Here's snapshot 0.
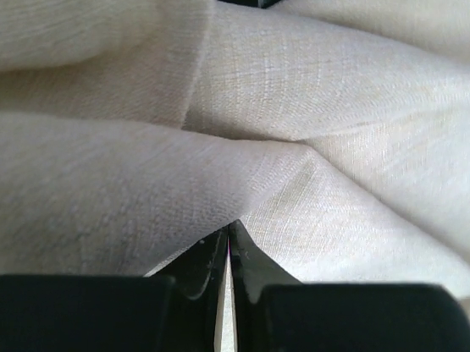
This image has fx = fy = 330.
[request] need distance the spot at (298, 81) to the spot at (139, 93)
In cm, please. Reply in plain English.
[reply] Roughly 5.8 cm.
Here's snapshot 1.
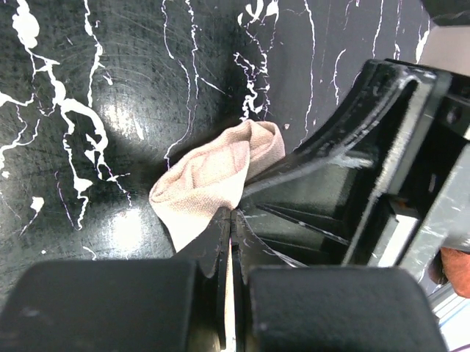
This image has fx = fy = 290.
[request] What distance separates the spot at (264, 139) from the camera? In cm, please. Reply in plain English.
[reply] Close to 16.4 cm.
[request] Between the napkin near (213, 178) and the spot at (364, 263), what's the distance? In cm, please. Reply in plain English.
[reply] ~8.1 cm
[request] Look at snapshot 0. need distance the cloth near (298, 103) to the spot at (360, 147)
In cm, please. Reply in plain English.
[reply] approx 5.2 cm
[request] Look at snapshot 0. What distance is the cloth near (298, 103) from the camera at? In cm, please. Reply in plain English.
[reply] Depth: 12.9 cm.
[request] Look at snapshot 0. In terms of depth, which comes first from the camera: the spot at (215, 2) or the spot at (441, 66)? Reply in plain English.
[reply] The spot at (215, 2).
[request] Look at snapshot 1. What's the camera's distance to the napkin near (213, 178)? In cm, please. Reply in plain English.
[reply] Maybe 14.9 cm.
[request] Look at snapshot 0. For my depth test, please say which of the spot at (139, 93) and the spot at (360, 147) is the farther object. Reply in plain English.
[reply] That would be the spot at (360, 147).
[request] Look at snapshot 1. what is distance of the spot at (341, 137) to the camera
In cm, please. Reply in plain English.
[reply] That's 11.8 cm.
